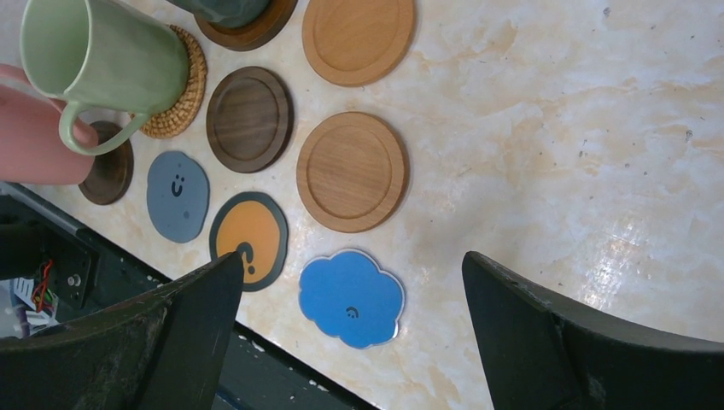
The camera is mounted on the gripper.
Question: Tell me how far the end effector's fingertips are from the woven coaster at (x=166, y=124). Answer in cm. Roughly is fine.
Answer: 29

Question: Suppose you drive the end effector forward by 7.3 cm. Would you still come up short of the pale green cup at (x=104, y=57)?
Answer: Yes

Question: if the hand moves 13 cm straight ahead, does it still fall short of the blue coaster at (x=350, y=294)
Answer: No

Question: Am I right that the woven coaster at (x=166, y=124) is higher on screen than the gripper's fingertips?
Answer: Yes

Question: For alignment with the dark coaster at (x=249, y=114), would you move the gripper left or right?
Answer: left

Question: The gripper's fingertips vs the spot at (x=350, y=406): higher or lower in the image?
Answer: Higher

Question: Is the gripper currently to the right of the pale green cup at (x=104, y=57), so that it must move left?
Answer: Yes

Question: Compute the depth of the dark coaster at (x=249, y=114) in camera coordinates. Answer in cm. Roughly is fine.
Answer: 31

